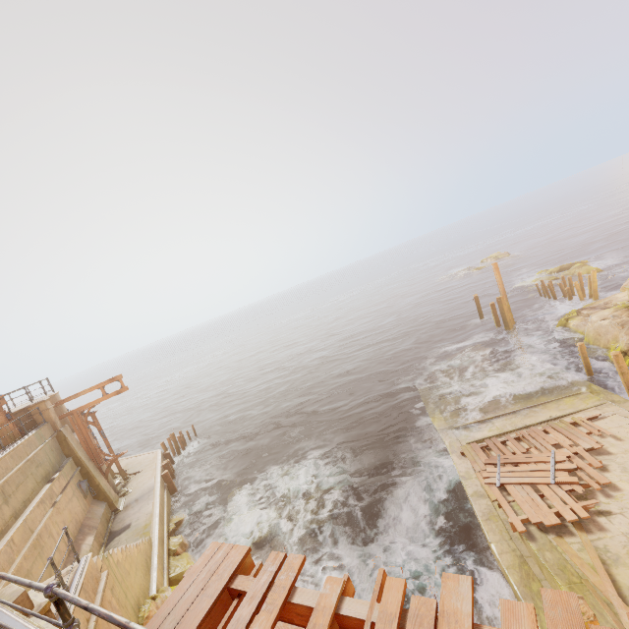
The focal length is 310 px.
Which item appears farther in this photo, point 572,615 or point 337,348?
point 337,348

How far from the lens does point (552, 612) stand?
186 cm

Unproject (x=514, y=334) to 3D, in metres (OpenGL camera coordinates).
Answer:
(15.05, -1.52, -23.67)

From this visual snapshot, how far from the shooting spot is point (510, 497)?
953cm

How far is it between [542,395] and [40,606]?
18.0 metres

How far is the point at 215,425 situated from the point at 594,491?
29.6 metres

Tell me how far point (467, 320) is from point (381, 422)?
18225 millimetres

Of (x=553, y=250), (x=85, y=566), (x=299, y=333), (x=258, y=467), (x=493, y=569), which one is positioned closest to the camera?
(x=85, y=566)

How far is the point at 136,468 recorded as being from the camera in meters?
21.8

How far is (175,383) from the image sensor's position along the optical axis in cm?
6625

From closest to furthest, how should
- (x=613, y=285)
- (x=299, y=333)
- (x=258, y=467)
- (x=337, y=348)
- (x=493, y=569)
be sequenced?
(x=493, y=569)
(x=258, y=467)
(x=613, y=285)
(x=337, y=348)
(x=299, y=333)

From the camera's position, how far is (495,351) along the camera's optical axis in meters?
22.1

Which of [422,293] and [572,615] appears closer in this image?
[572,615]

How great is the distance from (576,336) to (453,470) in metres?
12.7

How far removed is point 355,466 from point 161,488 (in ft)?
36.9

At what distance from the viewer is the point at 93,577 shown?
7.62 m

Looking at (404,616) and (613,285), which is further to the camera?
(613,285)

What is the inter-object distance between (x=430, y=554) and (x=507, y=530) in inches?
112

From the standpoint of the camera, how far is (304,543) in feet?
40.8

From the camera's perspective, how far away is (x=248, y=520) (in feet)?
48.6

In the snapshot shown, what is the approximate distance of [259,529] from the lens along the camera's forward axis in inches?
552

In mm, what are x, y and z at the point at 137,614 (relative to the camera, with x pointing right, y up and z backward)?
(-5085, -8607, -9016)

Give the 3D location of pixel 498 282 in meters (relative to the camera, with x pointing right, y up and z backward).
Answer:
(14.09, 2.44, -24.05)
